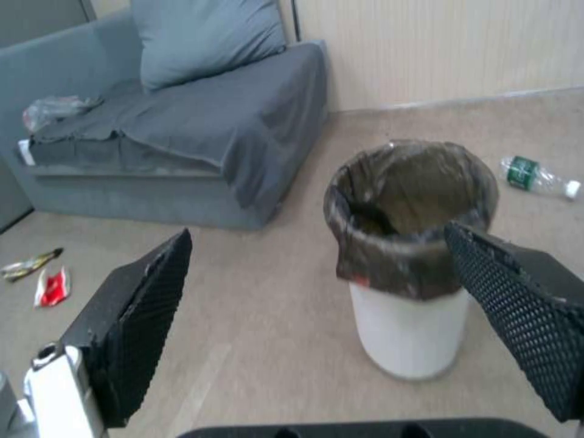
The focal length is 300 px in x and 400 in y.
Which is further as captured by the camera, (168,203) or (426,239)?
(168,203)

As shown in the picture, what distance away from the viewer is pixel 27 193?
1.49 m

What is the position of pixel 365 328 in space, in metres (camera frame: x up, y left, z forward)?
(-0.143, -0.140, 0.537)

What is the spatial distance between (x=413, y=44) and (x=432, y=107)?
229 millimetres

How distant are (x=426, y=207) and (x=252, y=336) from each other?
1.397 feet

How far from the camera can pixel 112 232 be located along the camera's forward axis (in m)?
1.20

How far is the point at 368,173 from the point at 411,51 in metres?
0.94

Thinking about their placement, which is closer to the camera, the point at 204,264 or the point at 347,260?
the point at 347,260

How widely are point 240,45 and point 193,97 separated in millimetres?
313

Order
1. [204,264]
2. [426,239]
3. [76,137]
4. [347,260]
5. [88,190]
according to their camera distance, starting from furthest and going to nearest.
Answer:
[88,190]
[76,137]
[204,264]
[347,260]
[426,239]

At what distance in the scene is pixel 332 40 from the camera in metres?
1.39

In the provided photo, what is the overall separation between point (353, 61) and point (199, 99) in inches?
29.56

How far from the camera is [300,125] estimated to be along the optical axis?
1.07 m

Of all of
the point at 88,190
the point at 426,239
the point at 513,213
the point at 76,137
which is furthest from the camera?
the point at 88,190

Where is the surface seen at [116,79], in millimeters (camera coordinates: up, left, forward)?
(632, 1007, 1729)

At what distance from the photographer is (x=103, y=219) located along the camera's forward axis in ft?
4.25

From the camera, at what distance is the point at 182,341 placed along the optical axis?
2.353ft

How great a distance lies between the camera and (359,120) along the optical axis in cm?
141.9

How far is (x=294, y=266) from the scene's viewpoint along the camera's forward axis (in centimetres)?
82.2

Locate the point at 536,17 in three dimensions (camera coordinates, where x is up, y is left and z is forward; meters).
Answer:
(0.572, -0.920, 1.080)

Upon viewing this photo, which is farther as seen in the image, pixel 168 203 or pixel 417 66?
pixel 417 66

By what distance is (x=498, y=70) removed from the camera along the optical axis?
119.8 centimetres

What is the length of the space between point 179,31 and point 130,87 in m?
0.42
